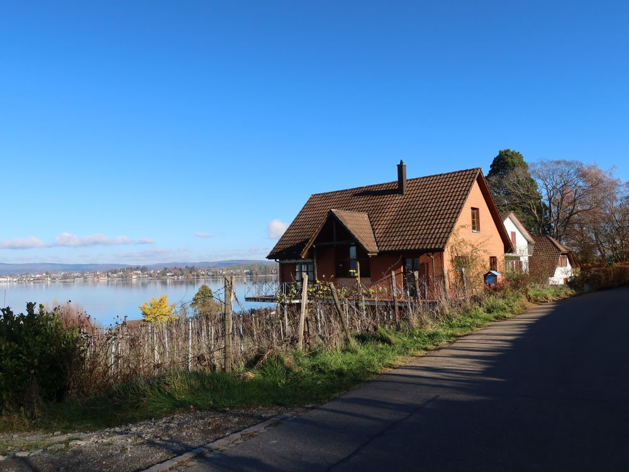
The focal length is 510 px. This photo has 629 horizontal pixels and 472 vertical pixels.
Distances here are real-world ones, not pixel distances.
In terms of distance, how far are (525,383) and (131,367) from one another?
22.5 feet

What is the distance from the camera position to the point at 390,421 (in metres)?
6.39

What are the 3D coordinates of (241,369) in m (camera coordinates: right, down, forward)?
(-1.32, 2.43, 9.28)

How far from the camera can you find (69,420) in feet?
25.7

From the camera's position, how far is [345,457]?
17.3 ft

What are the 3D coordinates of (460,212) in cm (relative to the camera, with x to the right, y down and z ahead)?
(709, -114, 2478)

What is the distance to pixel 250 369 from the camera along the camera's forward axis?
31.1 feet

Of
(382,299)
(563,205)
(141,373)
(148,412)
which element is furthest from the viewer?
(563,205)

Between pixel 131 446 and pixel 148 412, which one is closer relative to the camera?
pixel 131 446

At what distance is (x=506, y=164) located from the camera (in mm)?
58031

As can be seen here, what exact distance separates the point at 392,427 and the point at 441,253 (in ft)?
61.3

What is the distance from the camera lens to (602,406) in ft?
21.8

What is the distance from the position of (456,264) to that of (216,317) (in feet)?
50.3

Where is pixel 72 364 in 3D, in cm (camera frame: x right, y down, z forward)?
(-439, 232, 928)

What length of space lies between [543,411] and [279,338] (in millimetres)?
6356

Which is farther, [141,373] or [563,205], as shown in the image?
[563,205]

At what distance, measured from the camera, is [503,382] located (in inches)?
326

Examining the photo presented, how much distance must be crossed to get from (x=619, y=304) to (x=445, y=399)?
18605 millimetres

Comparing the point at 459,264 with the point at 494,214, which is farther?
the point at 494,214

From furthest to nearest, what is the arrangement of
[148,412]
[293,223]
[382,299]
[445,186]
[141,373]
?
[293,223], [445,186], [382,299], [141,373], [148,412]

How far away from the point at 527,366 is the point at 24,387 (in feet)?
29.5

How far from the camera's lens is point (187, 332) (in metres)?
11.9

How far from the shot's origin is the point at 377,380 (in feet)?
28.9
